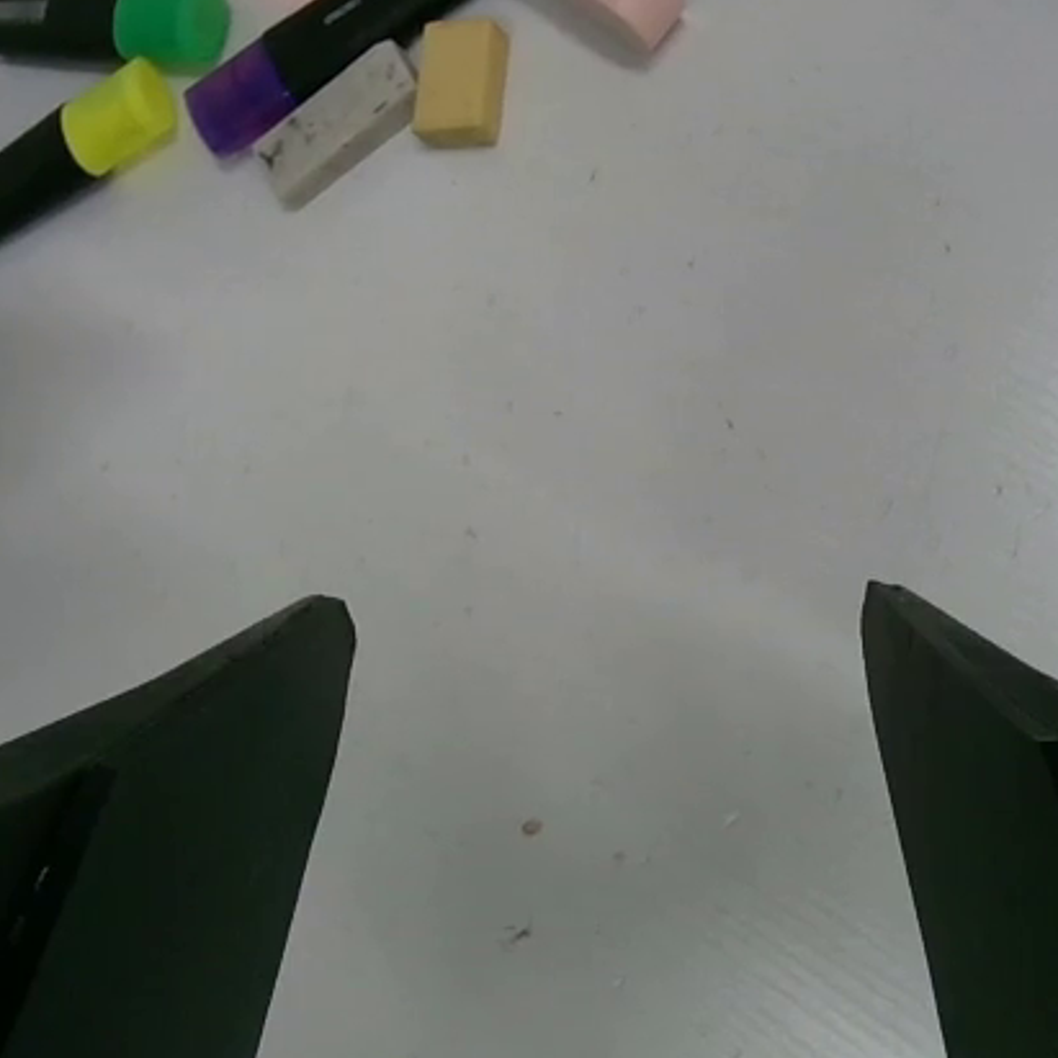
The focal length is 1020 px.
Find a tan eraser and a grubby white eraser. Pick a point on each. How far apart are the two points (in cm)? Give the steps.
Tan eraser: pixel (459, 81), depth ≈ 28.1 cm
Grubby white eraser: pixel (335, 122), depth ≈ 29.3 cm
Gap across the image ≈ 3.9 cm
Depth gap = 29.3 − 28.1 = 1.2 cm
Total distance = √(gap across the image² + depth gap²) = √(3.9² + 1.2²) = 4.1 cm
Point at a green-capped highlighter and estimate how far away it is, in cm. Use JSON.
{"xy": [96, 24], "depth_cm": 32.5}
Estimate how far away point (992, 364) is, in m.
0.238
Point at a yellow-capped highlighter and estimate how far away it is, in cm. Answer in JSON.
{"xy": [45, 150], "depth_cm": 32.4}
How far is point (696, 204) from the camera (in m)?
0.266
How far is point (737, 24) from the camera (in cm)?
26.8
